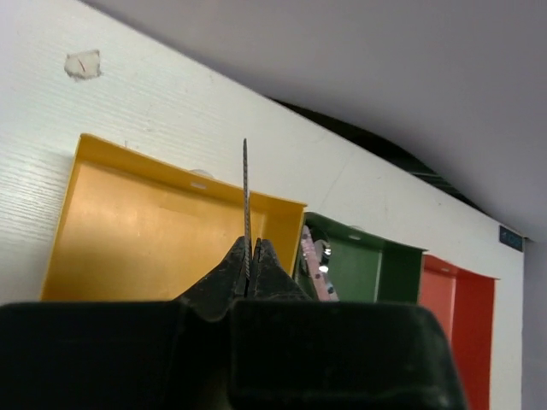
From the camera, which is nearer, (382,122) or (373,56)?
(373,56)

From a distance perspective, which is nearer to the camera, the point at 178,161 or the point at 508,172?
the point at 178,161

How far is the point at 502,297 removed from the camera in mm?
628

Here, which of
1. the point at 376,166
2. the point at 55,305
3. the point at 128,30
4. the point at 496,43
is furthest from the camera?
the point at 376,166

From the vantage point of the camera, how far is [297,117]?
388 millimetres

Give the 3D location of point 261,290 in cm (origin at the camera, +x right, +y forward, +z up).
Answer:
(-0.2, 8.6, -2.1)

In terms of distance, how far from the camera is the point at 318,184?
39.6 centimetres

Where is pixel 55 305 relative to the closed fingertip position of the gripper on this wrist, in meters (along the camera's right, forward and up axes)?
(-0.017, -0.115, 0.007)

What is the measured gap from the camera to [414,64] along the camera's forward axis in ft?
0.967

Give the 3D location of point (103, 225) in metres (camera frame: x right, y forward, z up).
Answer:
(-0.130, 0.267, -0.013)

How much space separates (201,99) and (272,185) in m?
0.113

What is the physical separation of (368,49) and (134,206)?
0.240m

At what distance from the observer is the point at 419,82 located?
31.8 centimetres

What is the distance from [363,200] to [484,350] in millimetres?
287

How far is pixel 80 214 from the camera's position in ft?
0.847

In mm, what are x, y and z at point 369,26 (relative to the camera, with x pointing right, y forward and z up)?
(81, 261, 142)

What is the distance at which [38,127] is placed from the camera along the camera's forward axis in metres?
0.249

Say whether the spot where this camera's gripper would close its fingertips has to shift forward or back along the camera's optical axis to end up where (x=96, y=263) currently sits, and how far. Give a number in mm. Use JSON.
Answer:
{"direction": "forward", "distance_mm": 112}

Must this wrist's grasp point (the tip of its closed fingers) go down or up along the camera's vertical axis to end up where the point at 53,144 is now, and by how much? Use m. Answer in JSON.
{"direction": "up", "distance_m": 0.065}

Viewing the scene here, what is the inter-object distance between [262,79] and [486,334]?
470 millimetres

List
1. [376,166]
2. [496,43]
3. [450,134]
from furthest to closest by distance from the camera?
[376,166], [450,134], [496,43]

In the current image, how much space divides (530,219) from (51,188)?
74.7 cm

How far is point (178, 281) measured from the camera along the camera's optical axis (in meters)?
0.295

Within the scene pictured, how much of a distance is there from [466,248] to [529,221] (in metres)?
0.173

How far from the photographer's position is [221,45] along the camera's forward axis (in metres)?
0.313

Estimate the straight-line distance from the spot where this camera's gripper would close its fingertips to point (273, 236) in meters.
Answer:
0.184
